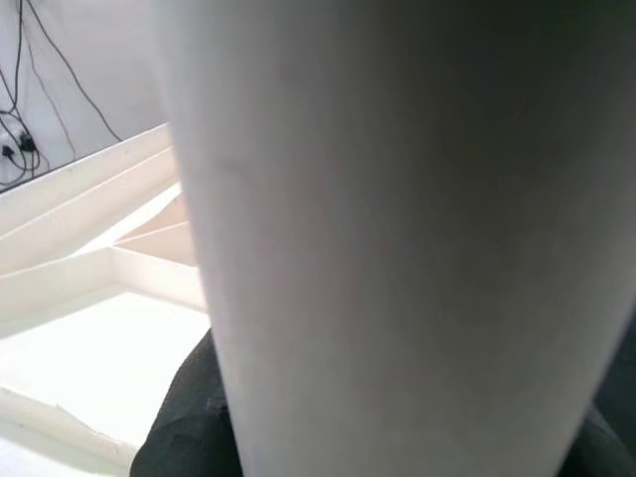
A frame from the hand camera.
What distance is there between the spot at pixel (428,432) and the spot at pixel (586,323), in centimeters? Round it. 3
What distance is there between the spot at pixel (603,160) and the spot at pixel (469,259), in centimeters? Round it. 2
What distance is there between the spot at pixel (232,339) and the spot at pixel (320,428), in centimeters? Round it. 2
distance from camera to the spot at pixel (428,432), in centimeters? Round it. 6
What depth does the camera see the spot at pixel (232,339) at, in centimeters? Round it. 6
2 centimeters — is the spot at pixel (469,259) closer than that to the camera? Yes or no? no
